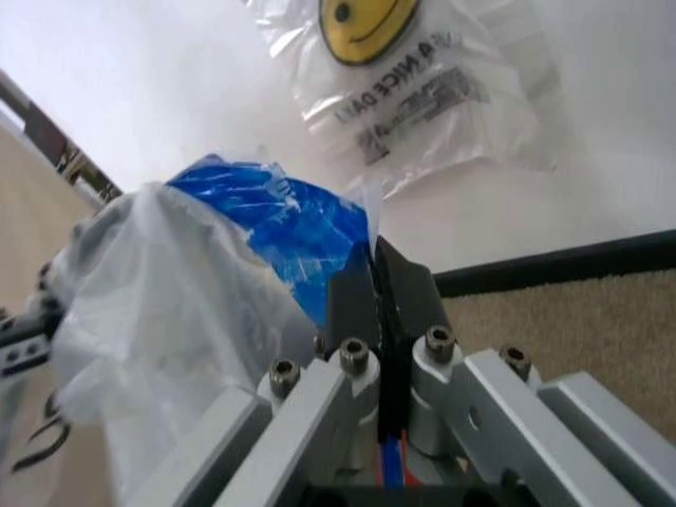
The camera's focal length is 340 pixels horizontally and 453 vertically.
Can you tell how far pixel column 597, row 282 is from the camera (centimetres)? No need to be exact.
Roughly 48 cm
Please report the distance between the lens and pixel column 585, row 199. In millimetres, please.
Roughly 426 mm
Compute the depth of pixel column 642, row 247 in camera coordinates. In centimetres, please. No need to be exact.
Roughly 43 cm
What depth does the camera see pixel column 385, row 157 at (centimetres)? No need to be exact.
Roughly 47 cm
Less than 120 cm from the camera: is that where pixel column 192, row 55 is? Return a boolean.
True
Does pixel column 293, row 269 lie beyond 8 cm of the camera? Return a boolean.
True
